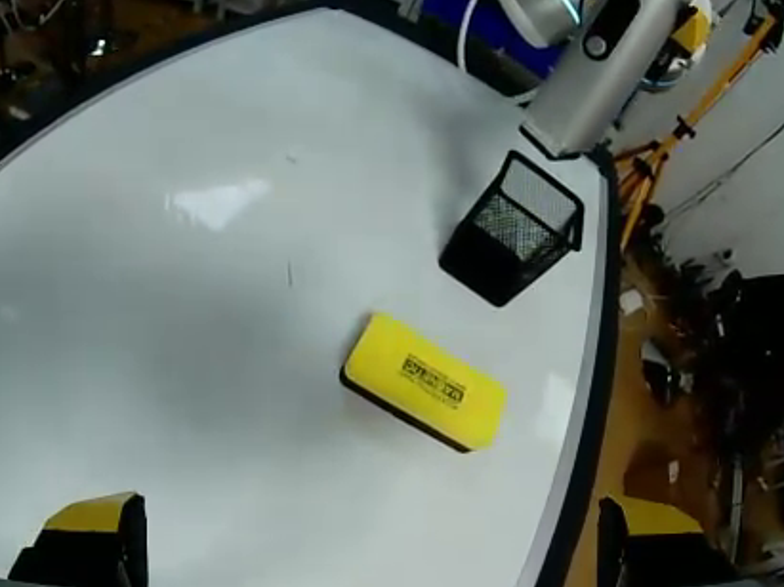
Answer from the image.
Looking through the camera, the yellow eraser is about 266 mm away.
Taking its longest dimension, the yellow eraser measures about 115 mm.
